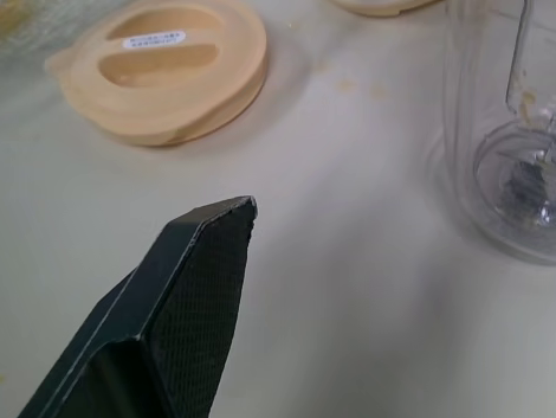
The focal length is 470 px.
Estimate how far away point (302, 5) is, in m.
0.331
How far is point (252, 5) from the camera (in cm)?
32.9
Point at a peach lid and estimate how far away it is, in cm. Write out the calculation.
Pixel: (173, 66)
Opposite edges: (90, 120), (254, 13)
Apparent size = √((254 − 90)² + (120 − 13)²) = 196 px
True size ≈ 12.2 cm
Depth = focal length × true size ÷ apparent size = 470 × 12.2 ÷ 196 = 29.3 cm
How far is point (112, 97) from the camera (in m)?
0.259
